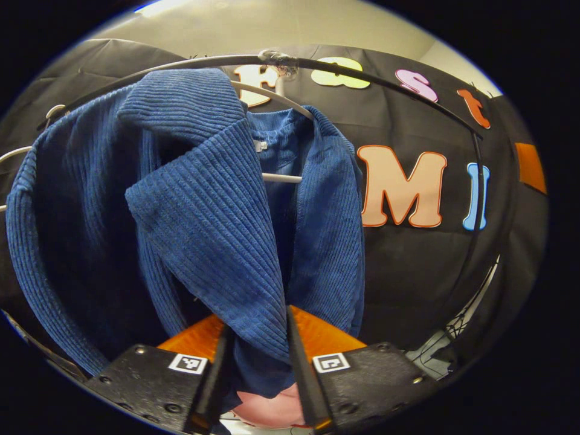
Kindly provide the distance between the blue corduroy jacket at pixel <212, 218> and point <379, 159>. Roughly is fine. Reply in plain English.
Best guess: 588 mm.

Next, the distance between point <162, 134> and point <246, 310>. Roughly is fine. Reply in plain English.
My estimate is 102 mm.

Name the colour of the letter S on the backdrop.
The letter S is pink.

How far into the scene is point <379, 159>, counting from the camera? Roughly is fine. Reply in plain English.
It's about 529 mm away.

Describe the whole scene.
A blue corduroy garment hangs from a rail in front of a black cloth backdrop decorated with colourful cut-out letters. A gripper with black and orange fingers reaches in from the bottom of the view, close to the garment.

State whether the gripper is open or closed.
The gripper is open.

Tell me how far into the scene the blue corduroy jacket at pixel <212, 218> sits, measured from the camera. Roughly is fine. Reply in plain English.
Roughly 74 mm from the viewpoint.

